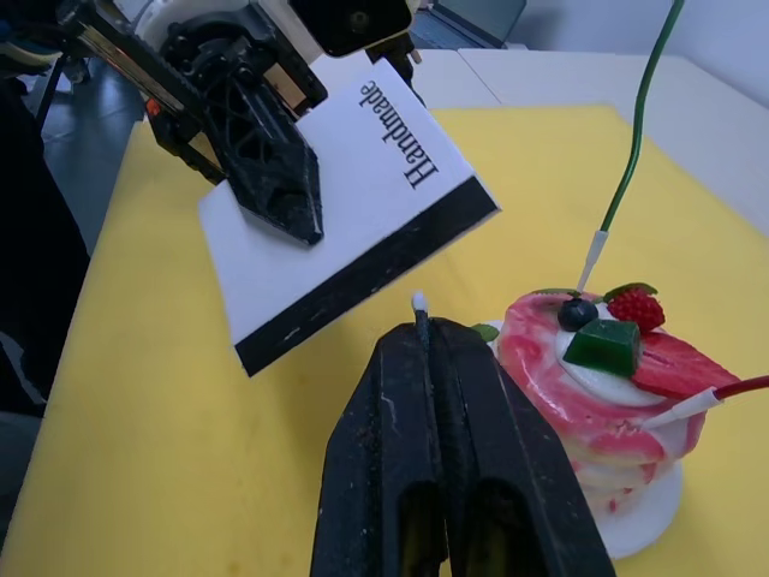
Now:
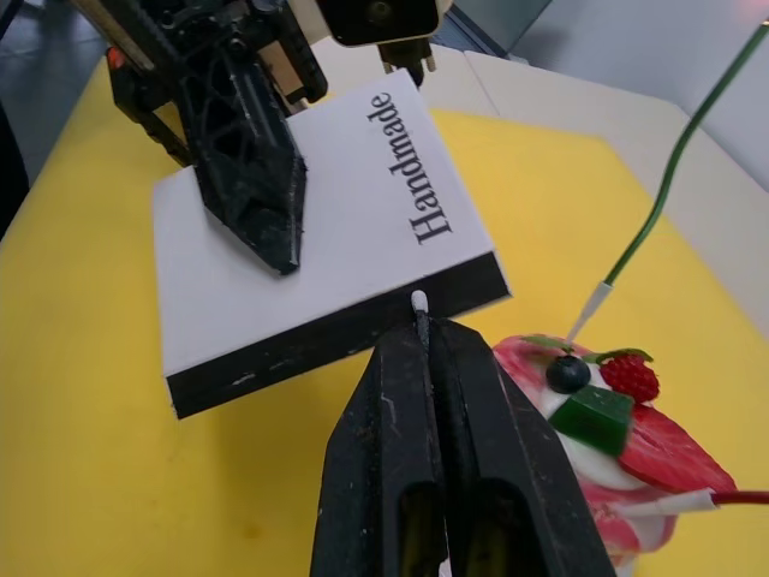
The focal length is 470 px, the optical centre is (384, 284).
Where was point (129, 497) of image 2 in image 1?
[218, 474]
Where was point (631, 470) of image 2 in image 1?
[644, 386]
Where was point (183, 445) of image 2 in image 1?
[255, 429]
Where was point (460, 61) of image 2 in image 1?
[456, 60]
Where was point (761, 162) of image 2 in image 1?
out of view
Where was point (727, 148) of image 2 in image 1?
[742, 88]
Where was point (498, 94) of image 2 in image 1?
[495, 83]
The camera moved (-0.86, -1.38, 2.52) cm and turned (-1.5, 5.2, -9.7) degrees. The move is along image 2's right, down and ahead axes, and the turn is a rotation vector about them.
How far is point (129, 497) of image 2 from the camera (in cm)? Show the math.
Same point in image 1: (218, 474)
Lens distortion: small
With the camera's turn undone = (218, 474) rotated by (1.5, -5.2, 9.7) degrees = (140, 432)
Shift in y = 432 - 497 = -65 px
Pixels from centre = 432 - 284 = 148 px
Depth = (focal length * move down - pixels from centre * move ahead) / shift = (470 * (-1.38) - 148 * 2.52) / (-65) = (-648.6 - 372.96) / (-65) = -1021.56 / (-65) = 15.7 cm
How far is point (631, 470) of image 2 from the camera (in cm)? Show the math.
Same point in image 1: (644, 386)
Lens distortion: small
With the camera's turn undone = (644, 386) rotated by (1.5, -5.2, 9.7) degrees = (571, 406)
Shift in y = 406 - 470 = -64 px
Pixels from centre = 406 - 284 = 122 px
Depth = (focal length * move down - pixels from centre * move ahead) / shift = (470 * (-1.38) - 122 * 2.52) / (-64) = (-648.6 - 307.44) / (-64) = -956.04 / (-64) = 14.9 cm
